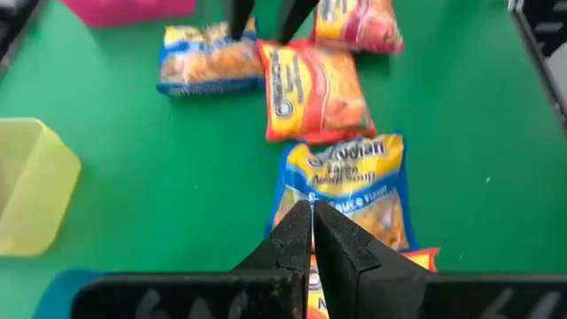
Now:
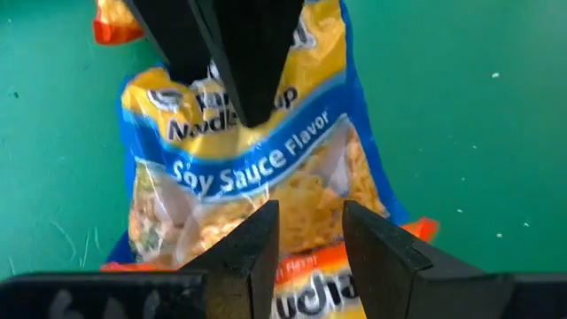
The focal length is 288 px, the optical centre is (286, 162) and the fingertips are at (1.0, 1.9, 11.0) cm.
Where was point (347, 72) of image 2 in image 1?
[400, 170]
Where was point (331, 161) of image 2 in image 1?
[384, 210]
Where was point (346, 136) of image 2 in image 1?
[394, 200]
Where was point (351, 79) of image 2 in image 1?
[401, 173]
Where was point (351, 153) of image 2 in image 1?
[395, 209]
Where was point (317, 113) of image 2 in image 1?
[382, 185]
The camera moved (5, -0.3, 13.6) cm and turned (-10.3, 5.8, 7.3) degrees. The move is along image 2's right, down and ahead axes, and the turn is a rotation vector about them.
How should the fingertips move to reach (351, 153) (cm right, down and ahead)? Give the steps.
Same point in image 1: (395, 209)
Lens distortion: too large to triangulate
Depth by eye ≈ 12.6 cm
Right of the camera = (x − centre x) × depth / focal length = (351 − 286) × 12.6 / 288 = 2.8 cm
Down from the camera = (y − centre y) × depth / focal length = (153 − 162) × 12.6 / 288 = -0.4 cm
Offset = (right, down, depth) − fingertips = (2.8, -0.4, 12.6) − (1.0, 1.9, 11.0) = (1.8, -2.3, 1.6) cm
Between the fingers? no
